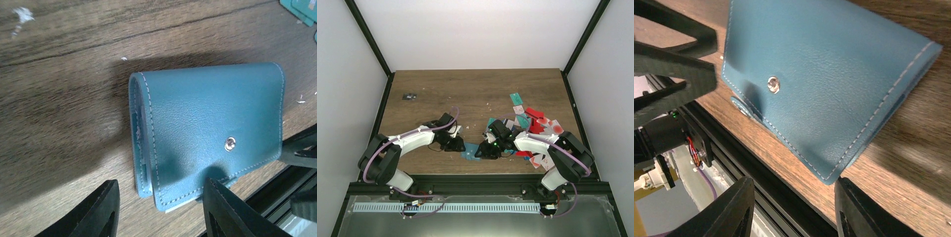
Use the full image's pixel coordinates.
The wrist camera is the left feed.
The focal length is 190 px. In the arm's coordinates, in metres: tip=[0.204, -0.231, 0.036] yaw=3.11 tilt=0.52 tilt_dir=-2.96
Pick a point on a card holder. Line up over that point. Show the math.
Card holder: pixel (213, 128)
Where the gripper would land: (161, 190)
Offset right in the picture: about 0.027 m
Offset up in the picture: about 0.029 m
Picture right, in the arm's axes = (cos(yaw), sin(yaw)) = (cos(3.11), sin(3.11)) = (-1.000, 0.032)
Picture up, in the arm's axes = (-sin(yaw), cos(yaw)) = (-0.032, -1.000)
Move = offset right * picture right + offset up * picture up = 0.027 * (-1.000, 0.032) + 0.029 * (-0.032, -1.000) = (-0.028, -0.028) m
Target = tip + move = (0.204, -0.231) + (-0.028, -0.028) = (0.176, -0.259) m
Distance to move = sqrt((-0.028)^2 + (-0.028)^2) = 0.040 m
Lined up to begin with (within 0.02 m)? 0.040 >= 0.02, so no
